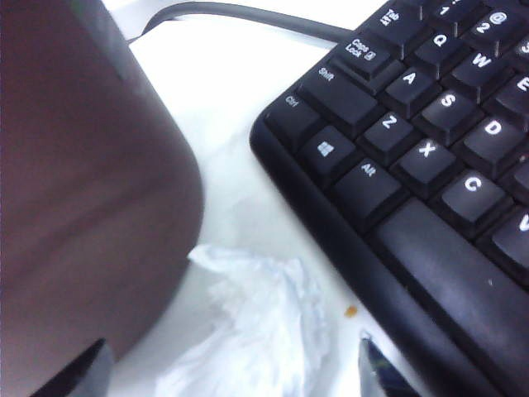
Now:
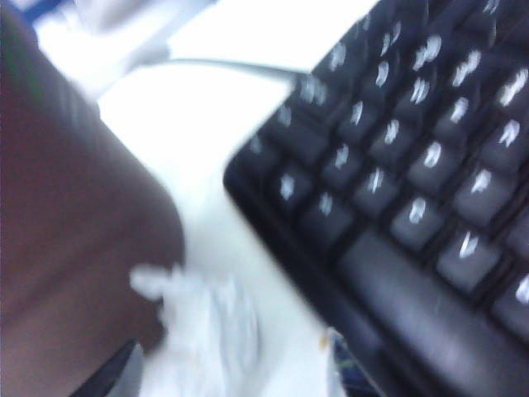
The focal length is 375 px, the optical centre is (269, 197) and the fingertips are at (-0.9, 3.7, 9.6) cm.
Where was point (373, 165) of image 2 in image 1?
[425, 129]
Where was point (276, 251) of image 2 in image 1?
[305, 217]
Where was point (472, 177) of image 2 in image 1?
out of view
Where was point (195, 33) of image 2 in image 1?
out of view
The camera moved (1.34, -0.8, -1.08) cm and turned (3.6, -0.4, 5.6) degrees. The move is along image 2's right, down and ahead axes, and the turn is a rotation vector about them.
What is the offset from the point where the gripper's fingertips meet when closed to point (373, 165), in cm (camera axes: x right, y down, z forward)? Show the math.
Same point in image 1: (425, 129)
Lens distortion: small
With the camera's turn undone = (425, 129) rotated by (-3.6, 0.4, -5.6) degrees = (420, 138)
Parallax in x = 420 - 373 = 47 px
Pixels from centre = 420 - 269 = 151 px
Depth = (focal length × move right - pixels from centre × move ahead) / parallax = (375 × 1.34 - 151 × (-1.08)) / 47 = (502.5 - (-163.08)) / 47 = 665.58 / 47 = 14.2 cm
Right of the camera = (x - centre x) × depth / focal length = (373 - 269) × 14.2 / 375 = 3.9 cm
Down from the camera = (y - centre y) × depth / focal length = (165 - 197) × 14.2 / 375 = -1.2 cm
From the fingertips = (right, down, depth) - fingertips = (3.9, -1.2, 14.2) - (-0.9, 3.7, 9.6) = (4.8, -4.9, 4.6) cm
Is that point where the fingertips would close? no
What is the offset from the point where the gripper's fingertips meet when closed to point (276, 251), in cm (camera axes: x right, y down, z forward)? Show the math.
Same point in image 1: (305, 217)
Lens distortion: small
With the camera's turn undone = (305, 217) rotated by (-3.6, 0.4, -5.6) degrees = (311, 237)
Parallax in x = 311 - 276 = 35 px
Pixels from centre = 311 - 269 = 42 px
Depth = (focal length × move right - pixels from centre × move ahead) / parallax = (375 × 1.34 - 42 × (-1.08)) / 35 = (502.5 - (-45.36)) / 35 = 547.86 / 35 = 15.7 cm
Right of the camera = (x - centre x) × depth / focal length = (276 - 269) × 15.7 / 375 = 0.3 cm
Down from the camera = (y - centre y) × depth / focal length = (251 - 197) × 15.7 / 375 = 2.3 cm
From the fingertips = (right, down, depth) - fingertips = (0.3, 2.3, 15.7) - (-0.9, 3.7, 9.6) = (1.2, -1.4, 6.1) cm
Is that point where the fingertips would close? no
